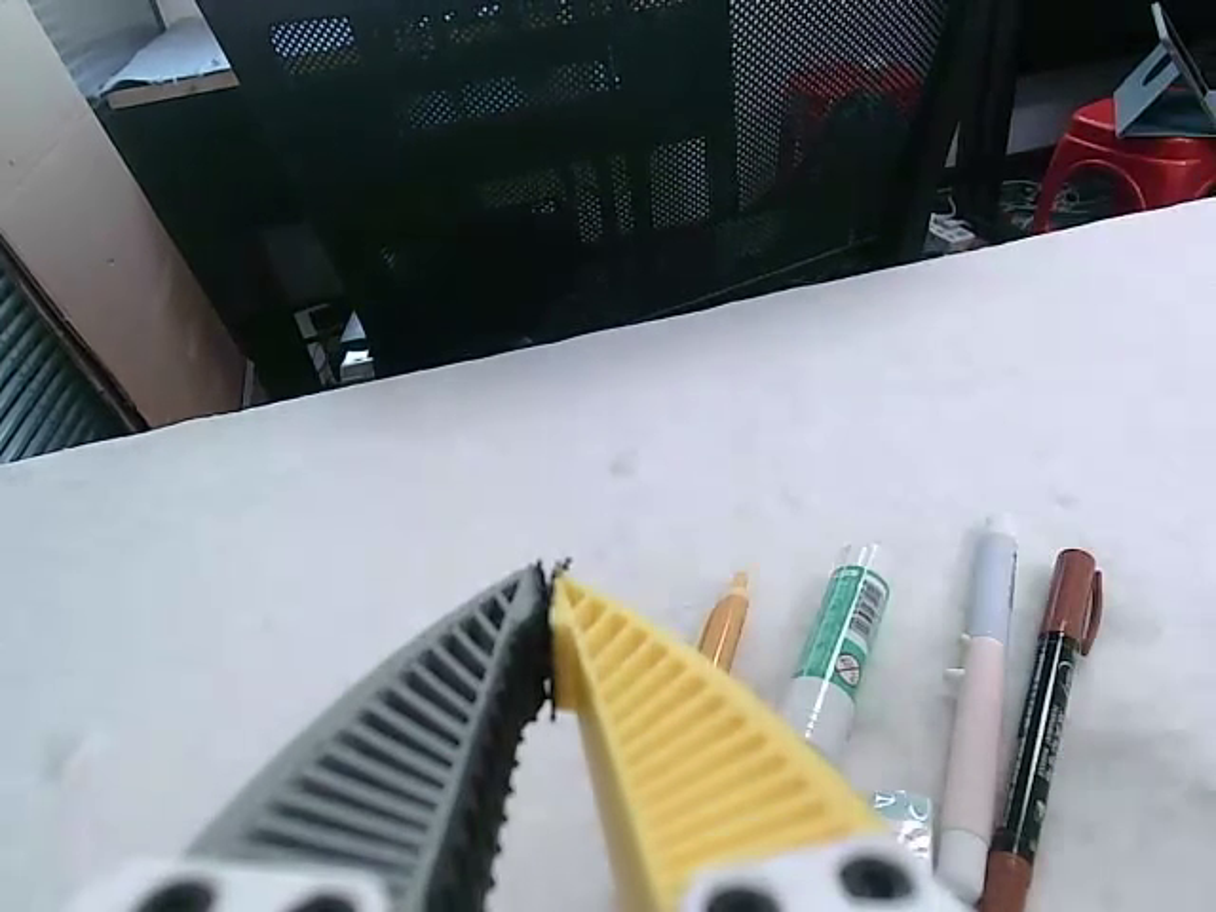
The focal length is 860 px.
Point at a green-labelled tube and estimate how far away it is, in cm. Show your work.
Location: (838, 639)
Edges: (806, 639), (866, 657)
Span in pixels = √((866 − 806)² + (657 − 639)²) = 63 px
Real span ≈ 1.8 cm
Depth = focal length × real span / span in pixels = 860 × 1.8 / 63 = 24.6 cm
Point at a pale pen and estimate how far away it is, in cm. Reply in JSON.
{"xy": [979, 646], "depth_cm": 25.8}
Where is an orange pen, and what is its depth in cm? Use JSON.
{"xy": [722, 620], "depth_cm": 27.9}
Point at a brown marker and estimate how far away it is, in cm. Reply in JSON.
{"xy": [1047, 692], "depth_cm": 24.0}
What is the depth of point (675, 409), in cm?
39.1
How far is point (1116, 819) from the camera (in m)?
0.216
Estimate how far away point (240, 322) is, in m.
1.326
